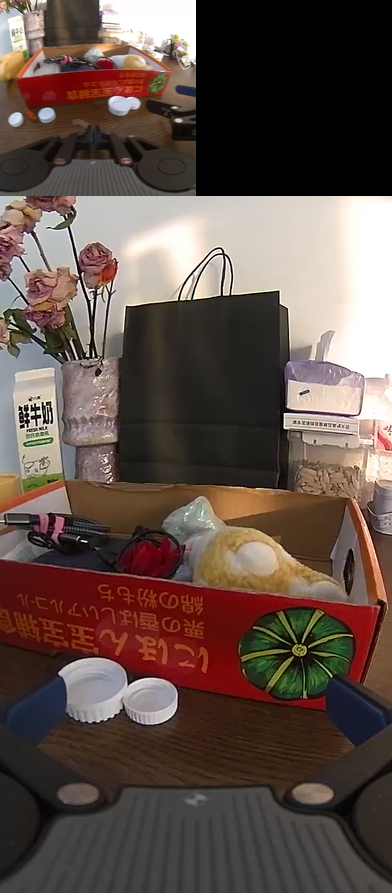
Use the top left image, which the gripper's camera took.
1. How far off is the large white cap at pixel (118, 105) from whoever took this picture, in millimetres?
~199 mm.
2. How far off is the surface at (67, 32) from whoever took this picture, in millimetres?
~459 mm.
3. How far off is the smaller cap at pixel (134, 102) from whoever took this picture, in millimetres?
~216 mm.
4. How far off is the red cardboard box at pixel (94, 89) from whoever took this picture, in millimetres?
~201 mm.
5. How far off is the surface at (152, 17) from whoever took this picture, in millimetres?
~540 mm.
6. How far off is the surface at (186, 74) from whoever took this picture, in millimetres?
~434 mm.
